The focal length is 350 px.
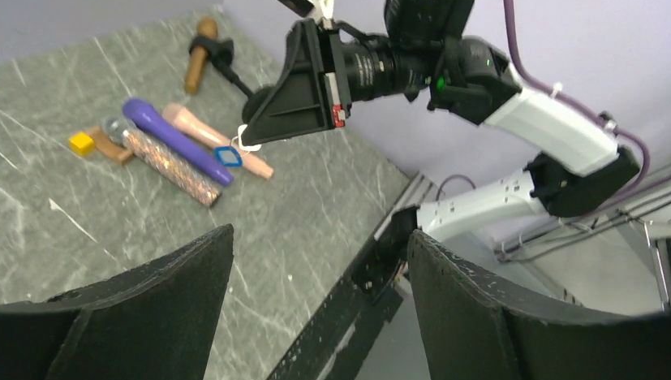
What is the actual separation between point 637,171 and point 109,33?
37.73 inches

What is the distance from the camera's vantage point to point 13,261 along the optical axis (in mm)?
472

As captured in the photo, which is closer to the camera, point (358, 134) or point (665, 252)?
point (665, 252)

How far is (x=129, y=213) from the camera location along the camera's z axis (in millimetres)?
569

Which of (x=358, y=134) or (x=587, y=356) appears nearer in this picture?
(x=587, y=356)

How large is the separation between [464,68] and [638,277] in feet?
3.165

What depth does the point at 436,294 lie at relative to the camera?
0.348 ft

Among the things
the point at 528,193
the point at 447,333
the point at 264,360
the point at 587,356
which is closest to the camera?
the point at 587,356

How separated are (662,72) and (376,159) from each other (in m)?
0.559

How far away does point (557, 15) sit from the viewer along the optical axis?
0.620 meters

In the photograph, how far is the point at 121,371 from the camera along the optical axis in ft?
0.233

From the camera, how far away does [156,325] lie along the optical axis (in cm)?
8.5

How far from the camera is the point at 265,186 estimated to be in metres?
0.711

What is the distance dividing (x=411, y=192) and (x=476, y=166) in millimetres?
164

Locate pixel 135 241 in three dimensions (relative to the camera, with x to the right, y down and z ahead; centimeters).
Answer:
(-31.7, 8.2, 55.1)

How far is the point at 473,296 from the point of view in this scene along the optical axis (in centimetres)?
7.9

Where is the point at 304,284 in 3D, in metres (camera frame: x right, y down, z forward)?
(-0.056, 0.172, 0.637)

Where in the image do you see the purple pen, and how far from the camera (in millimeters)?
[175,140], 643 millimeters
